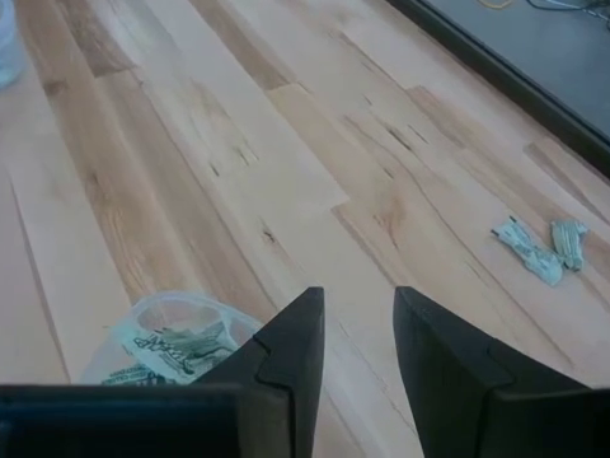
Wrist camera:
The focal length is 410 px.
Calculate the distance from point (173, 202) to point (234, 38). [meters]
Approx. 0.228m.
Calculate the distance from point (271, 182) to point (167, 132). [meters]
Approx. 0.104m.
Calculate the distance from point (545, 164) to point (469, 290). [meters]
Approx. 0.167m.
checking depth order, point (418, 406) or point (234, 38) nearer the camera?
Point (418, 406).
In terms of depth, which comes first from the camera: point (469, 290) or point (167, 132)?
Point (469, 290).
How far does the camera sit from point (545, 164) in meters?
Approx. 0.371m.
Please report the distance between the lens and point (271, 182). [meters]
Approx. 0.336m.
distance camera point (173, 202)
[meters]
Approx. 0.317m.
